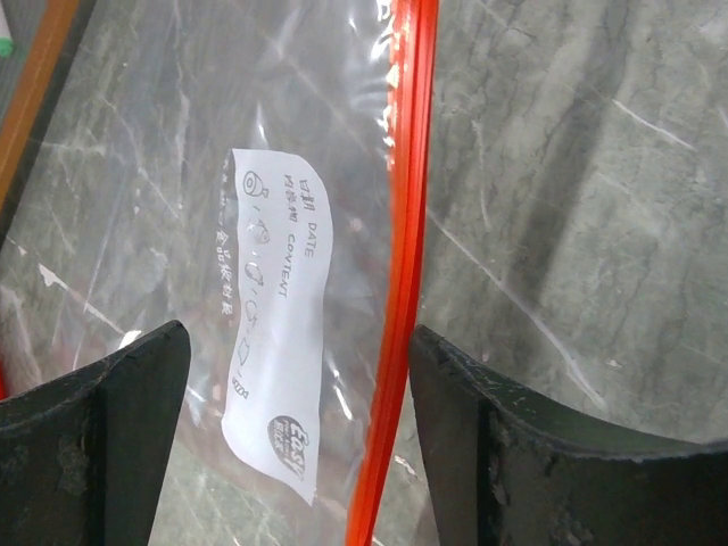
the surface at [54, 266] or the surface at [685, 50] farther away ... surface at [54, 266]
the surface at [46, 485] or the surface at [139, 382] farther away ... surface at [139, 382]
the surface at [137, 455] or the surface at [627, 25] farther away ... surface at [627, 25]
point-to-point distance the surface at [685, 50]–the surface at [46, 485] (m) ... 0.223
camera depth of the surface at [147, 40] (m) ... 0.292
